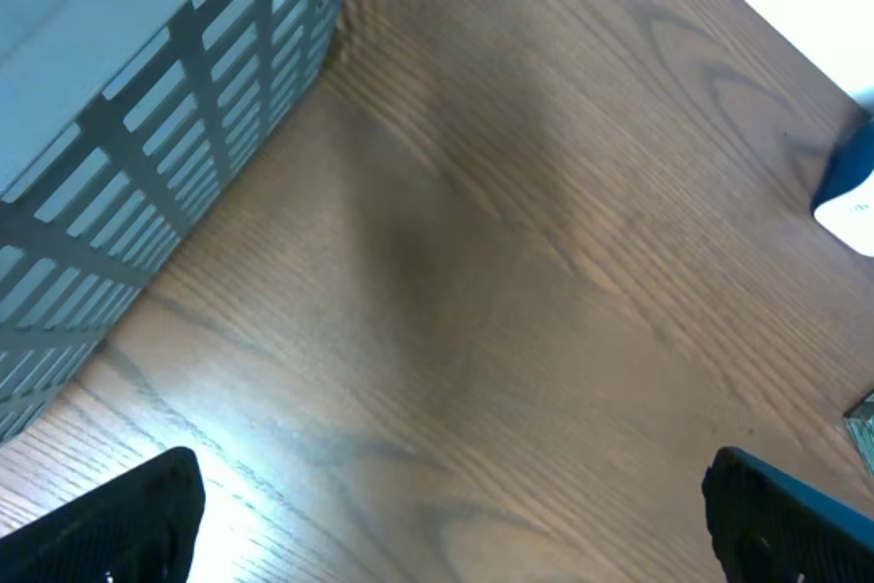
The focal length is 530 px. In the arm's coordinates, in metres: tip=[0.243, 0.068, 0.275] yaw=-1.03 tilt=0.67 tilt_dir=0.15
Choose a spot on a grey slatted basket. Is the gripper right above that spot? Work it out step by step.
Grey slatted basket: pixel (50, 261)
Where the gripper would land: (327, 400)
Error right in the image ≈ -0.110 m
Error up in the image ≈ 0.057 m
Image right, in the arm's axes = (cos(yaw), sin(yaw)) = (cos(-1.03), sin(-1.03)) = (0.515, -0.857)
Image up, in the arm's axes = (-sin(yaw), cos(yaw)) = (0.857, 0.515)
Move = error right × image right + error up × image up = -0.110 × (0.515, -0.857) + 0.057 × (0.857, 0.515) = (-0.008, 0.124) m
New position = tip + move = (0.243, 0.068) + (-0.008, 0.124) = (0.235, 0.192) m
Length of the move = √((-0.008)² + 0.124²) = 0.124 m
Lined up (within 0.02 m)? 0.124 ≥ 0.02, so no
